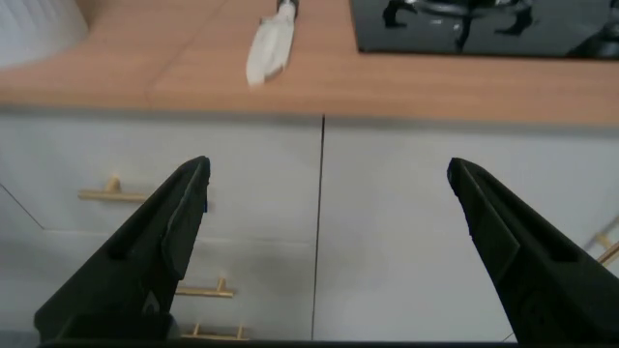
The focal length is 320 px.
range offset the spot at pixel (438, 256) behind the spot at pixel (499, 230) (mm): 447
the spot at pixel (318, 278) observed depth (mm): 602
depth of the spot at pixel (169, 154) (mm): 372
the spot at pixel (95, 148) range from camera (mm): 367
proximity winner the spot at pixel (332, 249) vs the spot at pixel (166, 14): spot at pixel (166, 14)
